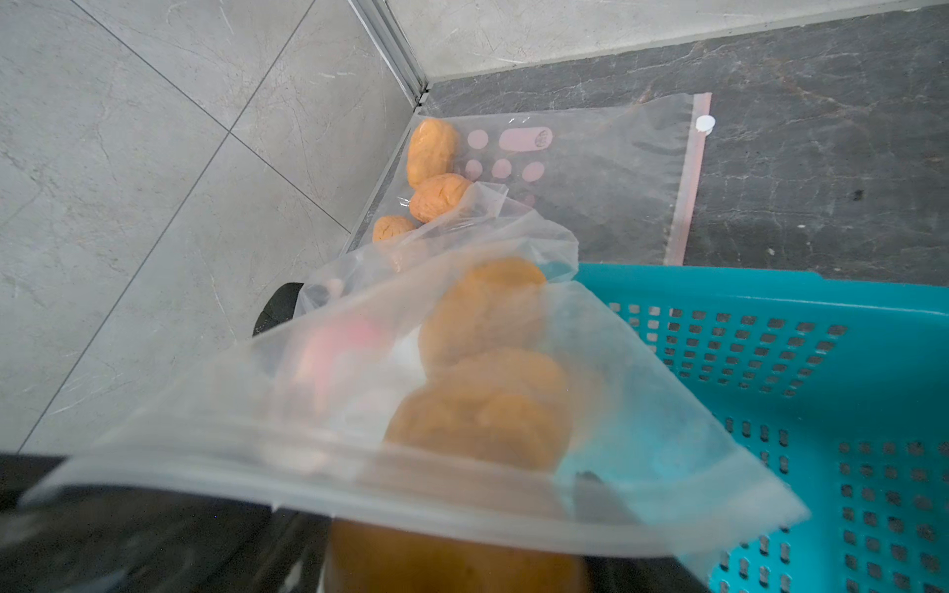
**Sweeping your eyes across from the left edge, would the basket seen at (812, 361) be seen before or after the midpoint?
[1] before
[2] after**
2

**Would the basket seen at (812, 361) be on the right or left hand side of a person looking over the camera's shoulder?
[1] right
[2] left**
1

